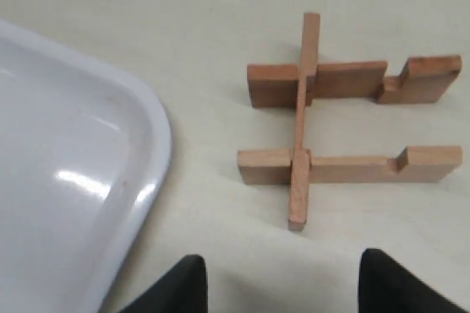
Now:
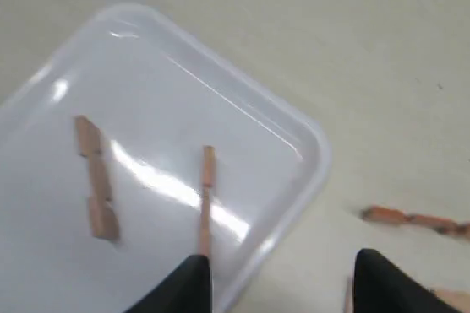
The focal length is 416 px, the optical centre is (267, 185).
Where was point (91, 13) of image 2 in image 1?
out of view
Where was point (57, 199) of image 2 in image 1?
out of view
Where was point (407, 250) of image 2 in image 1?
[329, 253]
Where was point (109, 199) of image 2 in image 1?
out of view
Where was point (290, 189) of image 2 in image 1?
[121, 195]
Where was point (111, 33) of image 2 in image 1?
out of view
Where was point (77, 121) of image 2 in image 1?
out of view
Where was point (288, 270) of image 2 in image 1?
out of view
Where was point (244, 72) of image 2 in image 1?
[28, 27]
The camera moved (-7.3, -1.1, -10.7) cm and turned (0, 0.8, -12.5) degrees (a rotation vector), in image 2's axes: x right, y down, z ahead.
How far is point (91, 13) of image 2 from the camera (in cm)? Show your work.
In image 1: out of view, so can't triangulate
Depth ≈ 29.3 cm
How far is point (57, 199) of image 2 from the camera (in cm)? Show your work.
In image 1: out of view, so can't triangulate
Depth ≈ 26.1 cm
